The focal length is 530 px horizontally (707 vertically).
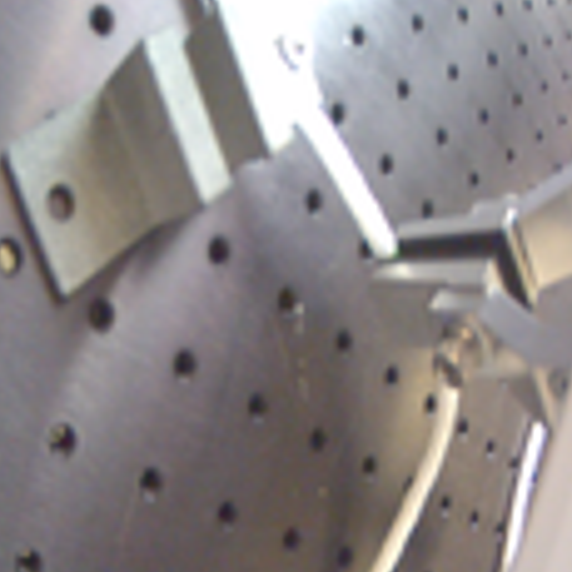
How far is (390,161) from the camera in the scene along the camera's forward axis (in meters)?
0.184

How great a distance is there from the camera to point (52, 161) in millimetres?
112

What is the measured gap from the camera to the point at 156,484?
0.135m

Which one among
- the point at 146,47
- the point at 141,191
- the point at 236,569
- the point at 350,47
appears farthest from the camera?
the point at 350,47

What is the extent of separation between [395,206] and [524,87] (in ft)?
0.380

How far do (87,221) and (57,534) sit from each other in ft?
0.193

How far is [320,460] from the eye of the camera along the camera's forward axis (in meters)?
0.165

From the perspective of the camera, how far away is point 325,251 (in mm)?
165

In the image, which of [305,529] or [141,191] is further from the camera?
[305,529]

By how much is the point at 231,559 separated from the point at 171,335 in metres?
0.054

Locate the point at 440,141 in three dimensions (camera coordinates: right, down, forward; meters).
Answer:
(0.062, -0.044, 0.203)

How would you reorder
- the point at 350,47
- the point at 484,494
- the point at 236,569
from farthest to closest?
1. the point at 484,494
2. the point at 350,47
3. the point at 236,569

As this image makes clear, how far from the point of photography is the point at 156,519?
132 millimetres

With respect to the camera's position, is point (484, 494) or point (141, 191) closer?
point (141, 191)

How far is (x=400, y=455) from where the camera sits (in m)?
0.186

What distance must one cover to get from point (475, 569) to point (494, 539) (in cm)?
1.7

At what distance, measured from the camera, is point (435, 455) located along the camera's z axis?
172mm

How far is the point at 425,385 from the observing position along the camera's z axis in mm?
193

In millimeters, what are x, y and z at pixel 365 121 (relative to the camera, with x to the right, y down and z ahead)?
(27, -42, 174)

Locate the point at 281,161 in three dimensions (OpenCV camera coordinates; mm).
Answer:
(-1, -28, 154)

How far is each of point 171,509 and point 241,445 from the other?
0.025m

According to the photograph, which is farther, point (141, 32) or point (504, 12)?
point (504, 12)

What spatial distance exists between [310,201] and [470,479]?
0.123 m
